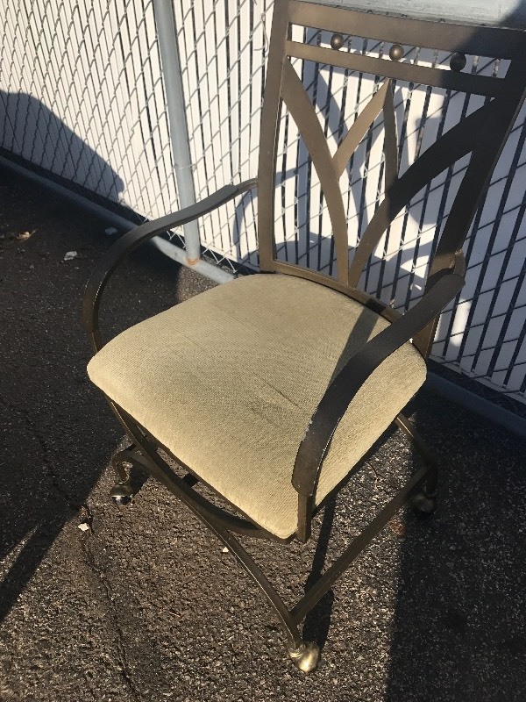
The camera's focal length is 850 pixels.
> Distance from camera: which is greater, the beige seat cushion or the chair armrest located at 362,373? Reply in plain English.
The beige seat cushion lies farther out.
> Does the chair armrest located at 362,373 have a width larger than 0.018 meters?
Yes.
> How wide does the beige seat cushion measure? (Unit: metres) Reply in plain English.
It's about 0.57 meters across.
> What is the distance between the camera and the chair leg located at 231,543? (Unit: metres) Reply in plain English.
1.57 meters.
